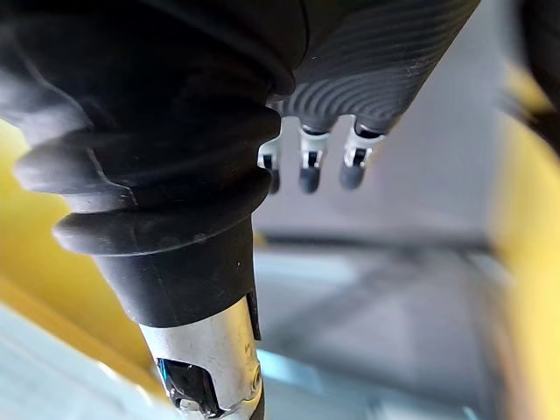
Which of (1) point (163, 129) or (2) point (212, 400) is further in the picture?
(2) point (212, 400)

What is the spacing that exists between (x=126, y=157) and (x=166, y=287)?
3.3 centimetres

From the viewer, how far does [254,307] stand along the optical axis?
0.084 metres

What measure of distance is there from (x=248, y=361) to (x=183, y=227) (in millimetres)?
55

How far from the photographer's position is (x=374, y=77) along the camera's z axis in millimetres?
79

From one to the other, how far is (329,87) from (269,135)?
35mm

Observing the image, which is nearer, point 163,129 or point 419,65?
point 163,129

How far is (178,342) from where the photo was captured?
73mm

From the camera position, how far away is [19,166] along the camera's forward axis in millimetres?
51

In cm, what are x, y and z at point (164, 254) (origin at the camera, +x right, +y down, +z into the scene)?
(-2.5, 0.8, 6.2)

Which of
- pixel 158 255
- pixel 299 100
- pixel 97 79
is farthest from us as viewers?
pixel 299 100

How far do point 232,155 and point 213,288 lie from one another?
0.035 meters

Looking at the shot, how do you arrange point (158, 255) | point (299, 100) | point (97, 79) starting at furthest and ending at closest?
point (299, 100) > point (158, 255) > point (97, 79)

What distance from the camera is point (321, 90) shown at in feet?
0.280

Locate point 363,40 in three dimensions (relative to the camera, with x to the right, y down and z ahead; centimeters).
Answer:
(2.2, -4.3, 6.3)

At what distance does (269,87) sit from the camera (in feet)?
0.199

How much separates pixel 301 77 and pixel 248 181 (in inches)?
1.47

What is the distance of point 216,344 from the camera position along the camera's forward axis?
77 millimetres

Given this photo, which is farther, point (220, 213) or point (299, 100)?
point (299, 100)

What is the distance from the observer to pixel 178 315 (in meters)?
0.070

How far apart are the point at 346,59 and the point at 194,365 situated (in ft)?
0.312

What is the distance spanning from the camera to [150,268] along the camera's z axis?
6.3 cm

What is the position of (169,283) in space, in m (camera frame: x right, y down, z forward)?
(-0.026, 0.016, 0.065)
